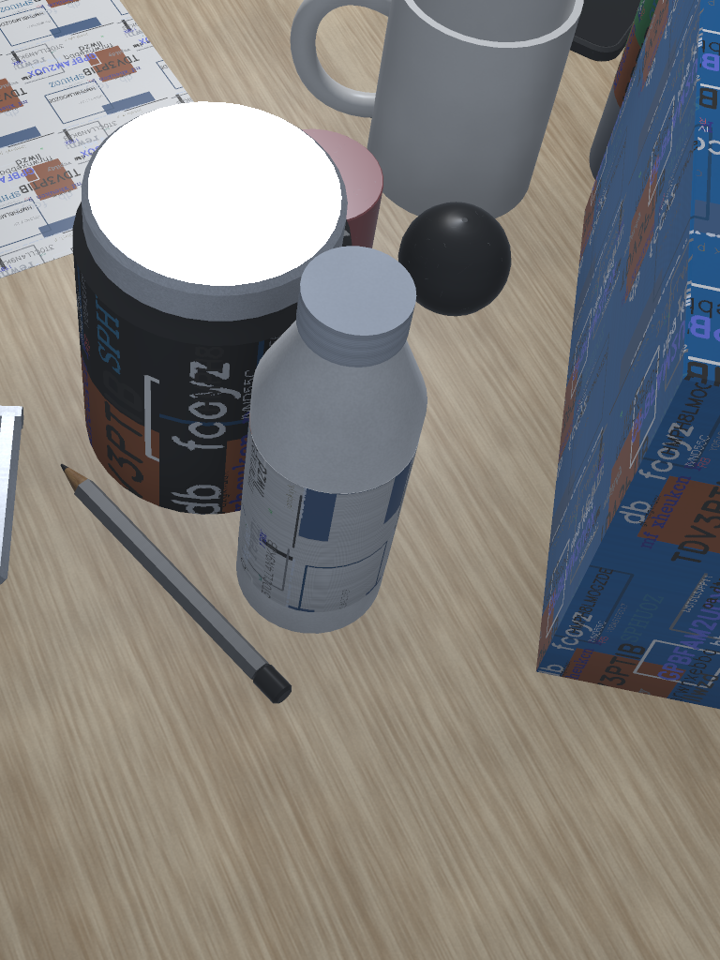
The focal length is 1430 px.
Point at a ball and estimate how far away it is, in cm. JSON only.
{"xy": [456, 258], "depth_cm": 52.0}
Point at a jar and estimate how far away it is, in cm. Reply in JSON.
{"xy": [192, 288], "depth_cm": 39.5}
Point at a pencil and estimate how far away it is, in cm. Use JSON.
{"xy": [180, 588], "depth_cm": 46.6}
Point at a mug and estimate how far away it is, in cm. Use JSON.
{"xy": [452, 94], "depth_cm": 52.6}
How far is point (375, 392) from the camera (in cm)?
37.7
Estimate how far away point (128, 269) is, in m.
0.40
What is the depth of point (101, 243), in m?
0.40
